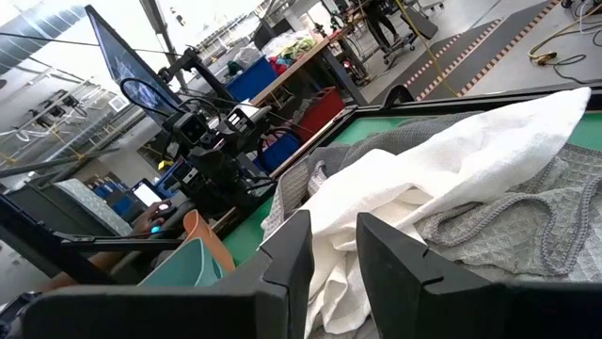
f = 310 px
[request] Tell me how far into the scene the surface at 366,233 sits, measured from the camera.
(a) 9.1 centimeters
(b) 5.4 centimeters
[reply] a
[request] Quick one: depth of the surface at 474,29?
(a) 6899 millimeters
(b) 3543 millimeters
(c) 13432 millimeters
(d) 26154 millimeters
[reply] b
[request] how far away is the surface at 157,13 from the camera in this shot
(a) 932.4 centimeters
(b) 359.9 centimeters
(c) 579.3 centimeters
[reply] b
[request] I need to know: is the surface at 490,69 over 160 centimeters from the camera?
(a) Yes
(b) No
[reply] a
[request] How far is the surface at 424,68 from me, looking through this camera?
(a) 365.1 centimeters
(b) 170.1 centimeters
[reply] a
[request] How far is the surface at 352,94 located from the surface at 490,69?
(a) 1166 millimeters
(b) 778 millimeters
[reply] a
